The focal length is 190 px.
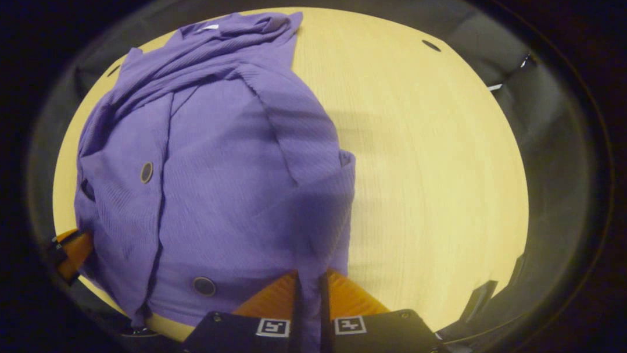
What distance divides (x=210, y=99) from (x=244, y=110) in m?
0.053

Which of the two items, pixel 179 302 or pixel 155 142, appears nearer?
pixel 179 302

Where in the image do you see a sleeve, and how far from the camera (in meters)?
(296,125), 0.139 meters

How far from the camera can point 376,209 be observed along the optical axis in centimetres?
14.1

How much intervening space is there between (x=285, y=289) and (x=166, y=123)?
0.669 ft

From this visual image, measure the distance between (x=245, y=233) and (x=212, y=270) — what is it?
0.152ft

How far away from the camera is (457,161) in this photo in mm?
163

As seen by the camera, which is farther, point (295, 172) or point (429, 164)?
point (429, 164)

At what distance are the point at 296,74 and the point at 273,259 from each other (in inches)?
8.24

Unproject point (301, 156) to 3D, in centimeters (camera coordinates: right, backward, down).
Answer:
(-0.8, -13.6, -1.7)

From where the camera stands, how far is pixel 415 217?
0.141 meters

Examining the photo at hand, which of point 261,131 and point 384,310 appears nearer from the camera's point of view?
point 384,310

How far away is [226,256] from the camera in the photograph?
0.118m

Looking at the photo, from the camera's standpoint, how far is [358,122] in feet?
0.538

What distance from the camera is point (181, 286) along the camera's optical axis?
10.5cm

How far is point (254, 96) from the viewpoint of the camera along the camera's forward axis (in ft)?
0.507

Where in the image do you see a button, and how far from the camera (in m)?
[204, 286], 0.108 m

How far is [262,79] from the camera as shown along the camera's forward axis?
0.151 m

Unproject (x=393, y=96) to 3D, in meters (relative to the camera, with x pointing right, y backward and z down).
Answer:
(0.090, -0.181, -0.105)
